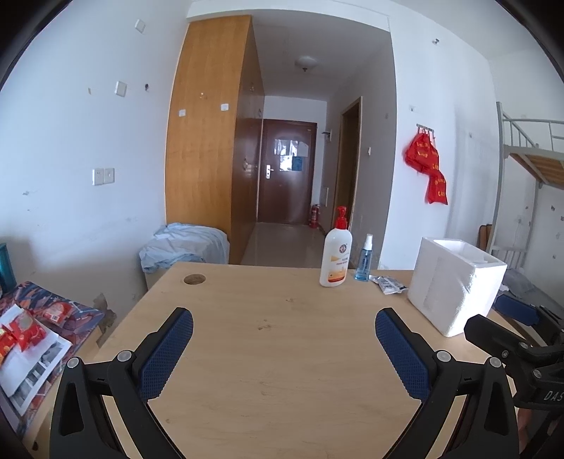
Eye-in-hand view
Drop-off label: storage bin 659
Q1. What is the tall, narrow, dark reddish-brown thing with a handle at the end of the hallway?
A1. A door

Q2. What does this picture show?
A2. A room with a wooden table holding a pump bottle, a small spray bottle and a white box, with black gripper fingers in front and a hallway leading to a door behind.

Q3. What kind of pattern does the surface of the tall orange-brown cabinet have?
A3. Wood grain

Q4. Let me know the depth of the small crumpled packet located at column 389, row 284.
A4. 520 mm

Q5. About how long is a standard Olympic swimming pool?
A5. A standard Olympic swimming pool is 50 metres long.

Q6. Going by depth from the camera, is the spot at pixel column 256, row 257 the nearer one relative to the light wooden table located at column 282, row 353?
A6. No

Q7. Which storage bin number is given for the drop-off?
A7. The drop-off is storage bin 659.

